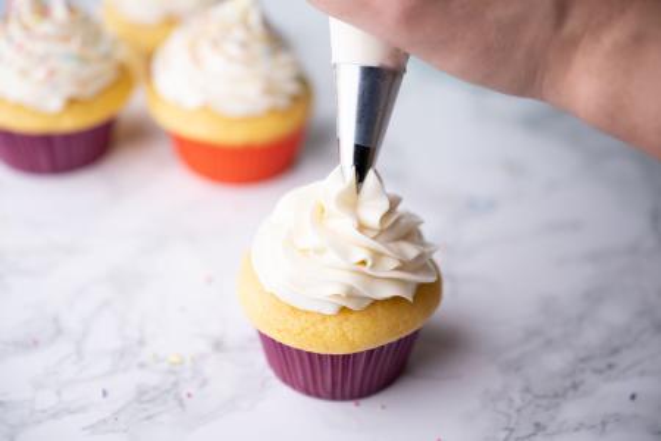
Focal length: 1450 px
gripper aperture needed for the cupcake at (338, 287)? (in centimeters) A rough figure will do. 7 cm
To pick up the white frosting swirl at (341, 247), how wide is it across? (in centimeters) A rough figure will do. 7 cm
